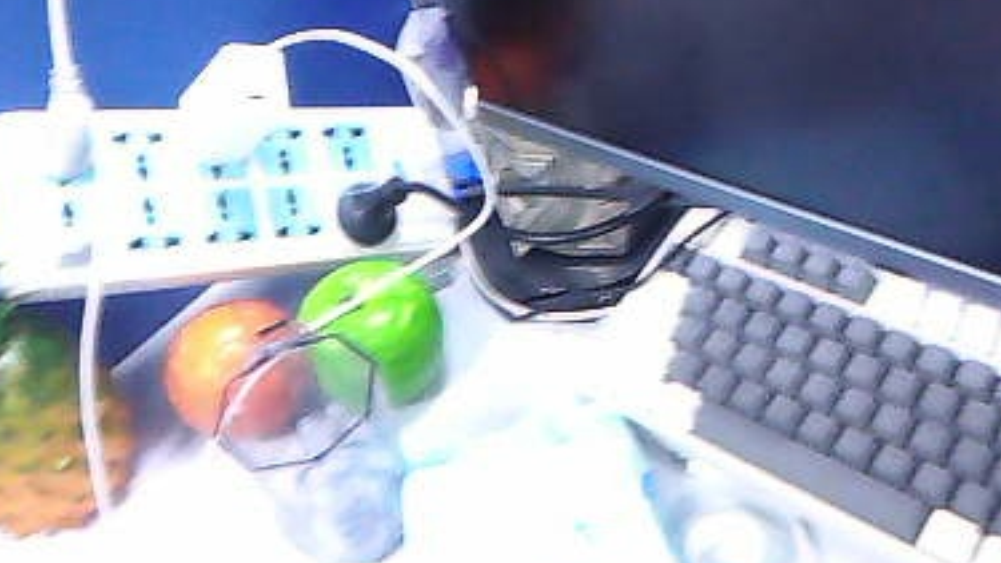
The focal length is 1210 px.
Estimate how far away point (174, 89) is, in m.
0.725
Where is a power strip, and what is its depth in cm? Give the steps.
Pixel: (185, 201)
Edges: (206, 113), (220, 277)
Size in the image = √((220 − 206)² + (277 − 113)²) = 165 px
True size ≈ 9.2 cm
Depth = focal length × true size ÷ size in the image = 1210 × 9.2 ÷ 165 = 67.5 cm
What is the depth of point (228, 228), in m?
0.684
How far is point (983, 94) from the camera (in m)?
0.396
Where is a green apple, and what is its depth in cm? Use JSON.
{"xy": [391, 326], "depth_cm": 65.9}
